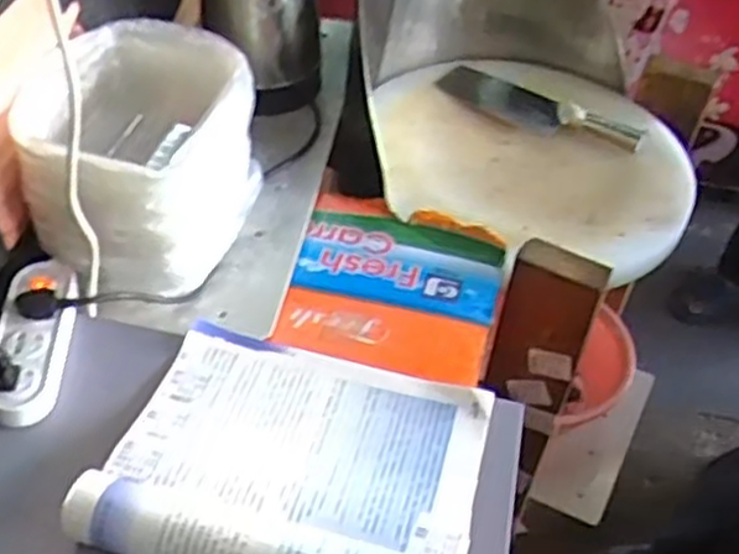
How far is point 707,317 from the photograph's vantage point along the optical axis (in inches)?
89.24

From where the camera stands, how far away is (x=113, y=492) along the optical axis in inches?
26.30

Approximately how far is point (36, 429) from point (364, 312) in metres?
0.345

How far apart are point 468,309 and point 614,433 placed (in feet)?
2.256

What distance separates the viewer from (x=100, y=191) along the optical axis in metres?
0.793

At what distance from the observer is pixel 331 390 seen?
2.664 ft

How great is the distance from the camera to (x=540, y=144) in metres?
1.297

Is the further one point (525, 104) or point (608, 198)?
point (525, 104)

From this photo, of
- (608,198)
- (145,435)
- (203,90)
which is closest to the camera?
(145,435)

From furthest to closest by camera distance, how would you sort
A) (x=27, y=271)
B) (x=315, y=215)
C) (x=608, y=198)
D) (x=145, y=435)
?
(x=608, y=198) → (x=315, y=215) → (x=27, y=271) → (x=145, y=435)

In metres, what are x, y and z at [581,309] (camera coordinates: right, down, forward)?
(0.247, 0.038, 1.010)

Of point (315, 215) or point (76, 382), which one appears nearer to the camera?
point (76, 382)

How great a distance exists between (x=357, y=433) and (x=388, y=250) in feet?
0.959

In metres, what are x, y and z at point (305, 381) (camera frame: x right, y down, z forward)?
(-0.060, 0.098, 0.817)

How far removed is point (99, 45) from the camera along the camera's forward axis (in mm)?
946

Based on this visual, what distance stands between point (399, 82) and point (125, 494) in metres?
0.891

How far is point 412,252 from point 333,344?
0.528 feet

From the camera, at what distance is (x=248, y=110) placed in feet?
3.139

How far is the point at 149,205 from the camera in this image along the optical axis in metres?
0.801

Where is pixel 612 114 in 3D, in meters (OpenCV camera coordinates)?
(0.384, -0.257, 1.367)

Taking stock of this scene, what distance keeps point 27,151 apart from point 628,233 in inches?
30.45

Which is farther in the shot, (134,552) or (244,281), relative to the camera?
(244,281)

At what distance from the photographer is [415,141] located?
1218 millimetres
